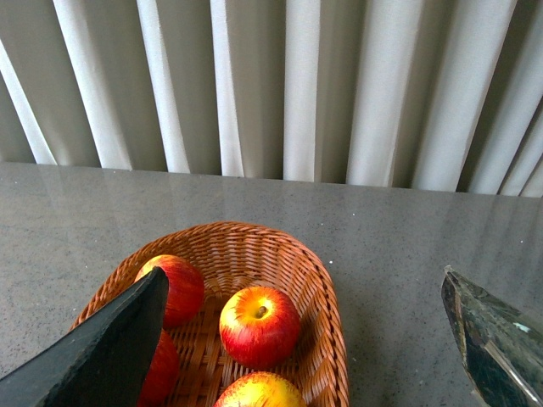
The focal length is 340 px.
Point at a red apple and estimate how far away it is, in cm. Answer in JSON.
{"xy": [259, 322], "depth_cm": 28.8}
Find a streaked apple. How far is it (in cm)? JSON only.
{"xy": [259, 389], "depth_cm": 22.8}
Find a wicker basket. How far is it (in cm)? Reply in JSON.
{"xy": [236, 254], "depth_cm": 43.5}
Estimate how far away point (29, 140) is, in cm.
74.7
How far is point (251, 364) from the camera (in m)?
0.289
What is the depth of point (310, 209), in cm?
60.1
